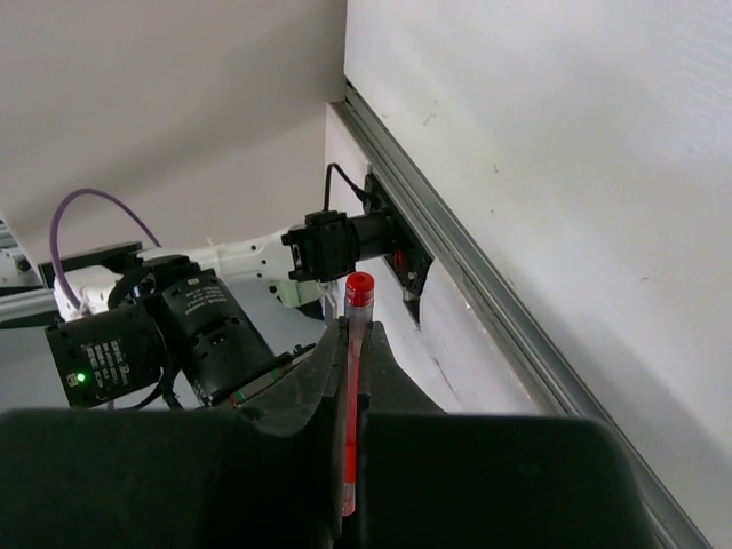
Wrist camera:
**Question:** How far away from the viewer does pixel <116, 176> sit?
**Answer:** 72.3 centimetres.

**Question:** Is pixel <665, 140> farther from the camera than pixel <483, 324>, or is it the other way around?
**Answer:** Pixel <483, 324>.

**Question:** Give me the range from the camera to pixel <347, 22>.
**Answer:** 64.7 centimetres.

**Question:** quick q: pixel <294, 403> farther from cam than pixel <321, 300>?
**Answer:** No.

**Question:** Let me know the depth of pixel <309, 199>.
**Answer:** 92.1 centimetres.

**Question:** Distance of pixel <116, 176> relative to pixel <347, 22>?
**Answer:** 44.0 centimetres.

